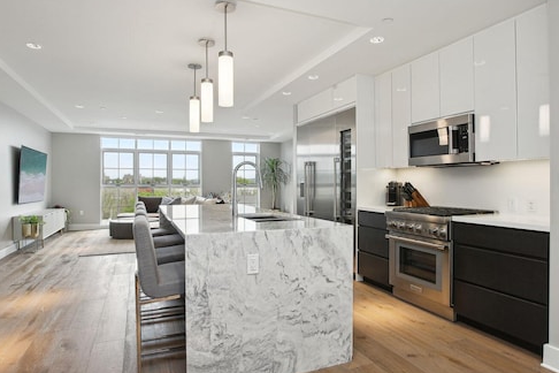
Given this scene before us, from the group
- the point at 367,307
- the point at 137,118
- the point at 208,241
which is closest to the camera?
the point at 208,241

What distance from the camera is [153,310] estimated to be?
3.34 metres

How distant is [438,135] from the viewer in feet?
11.2

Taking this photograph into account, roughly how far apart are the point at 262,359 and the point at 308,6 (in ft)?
7.65

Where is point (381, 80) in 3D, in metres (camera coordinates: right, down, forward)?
(1.14, -1.20, 4.22)

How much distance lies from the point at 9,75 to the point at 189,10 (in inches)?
110

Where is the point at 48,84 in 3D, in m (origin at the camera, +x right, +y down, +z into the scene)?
(-3.08, -1.36, 5.05)

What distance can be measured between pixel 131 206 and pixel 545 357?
30.8 feet

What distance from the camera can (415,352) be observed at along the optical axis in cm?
255

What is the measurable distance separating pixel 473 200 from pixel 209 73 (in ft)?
10.7

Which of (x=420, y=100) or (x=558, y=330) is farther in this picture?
(x=420, y=100)

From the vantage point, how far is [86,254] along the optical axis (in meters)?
6.09

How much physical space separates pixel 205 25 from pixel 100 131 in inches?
278

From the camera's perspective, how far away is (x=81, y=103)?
621 cm

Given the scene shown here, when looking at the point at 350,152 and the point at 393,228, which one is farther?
the point at 350,152

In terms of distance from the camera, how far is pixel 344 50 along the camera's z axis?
11.5ft

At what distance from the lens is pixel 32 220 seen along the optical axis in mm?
6346

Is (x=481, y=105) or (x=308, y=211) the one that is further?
(x=308, y=211)

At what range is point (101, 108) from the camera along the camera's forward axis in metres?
6.72

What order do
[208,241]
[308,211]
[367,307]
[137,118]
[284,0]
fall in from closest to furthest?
1. [208,241]
2. [284,0]
3. [367,307]
4. [308,211]
5. [137,118]

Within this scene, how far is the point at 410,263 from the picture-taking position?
3517 millimetres

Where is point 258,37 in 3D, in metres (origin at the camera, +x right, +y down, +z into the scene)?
(-0.20, -1.37, 3.46)

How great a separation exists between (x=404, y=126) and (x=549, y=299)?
205 cm
